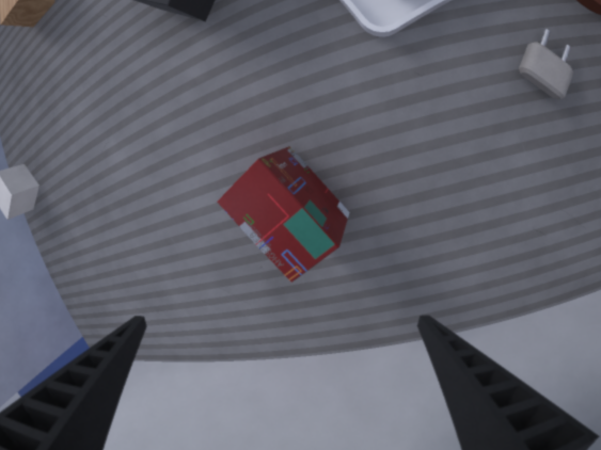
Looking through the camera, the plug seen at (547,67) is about 15 centimeters away.
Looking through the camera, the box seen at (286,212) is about 17 centimeters away.
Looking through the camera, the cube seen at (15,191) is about 27 centimeters away.
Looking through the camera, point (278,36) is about 20 centimeters away.
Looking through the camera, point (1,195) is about 27 centimeters away.
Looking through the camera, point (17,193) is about 27 centimeters away.
